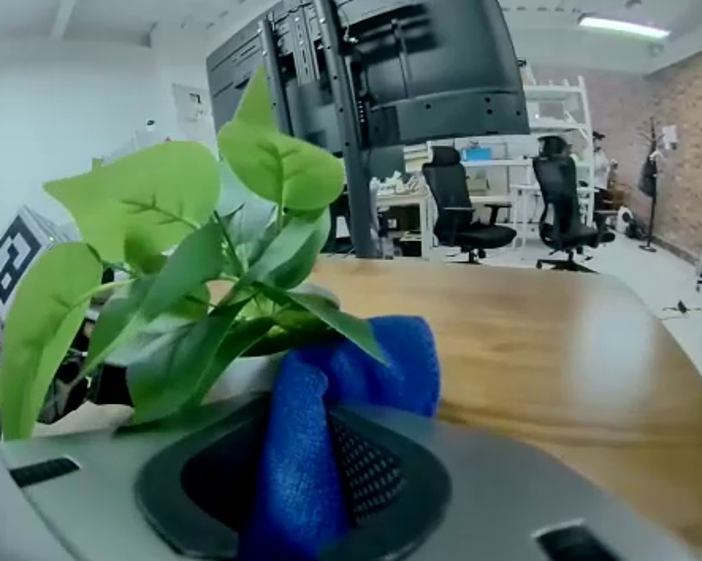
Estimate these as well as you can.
[request] How far is the blue cloth at (411, 365) to the spot at pixel (406, 344)?
[reply] It's about 10 millimetres.
[request] How far is the blue cloth at (411, 365) from me, looking through this camera?
[reply] About 116 millimetres.
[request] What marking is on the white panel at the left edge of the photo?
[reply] It has a black and white square pattern, like a printed tag marker.
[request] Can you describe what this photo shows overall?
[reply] A leafy green plant and a piece of blue fabric are close to the camera, beside a wooden table. Behind them is a large dark screen seen from the back, with black office chairs and white shelving further away. The room has white walls, a brick-patterned wall on the right and a ceiling light.
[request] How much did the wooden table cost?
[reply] Can't tell from the photo.
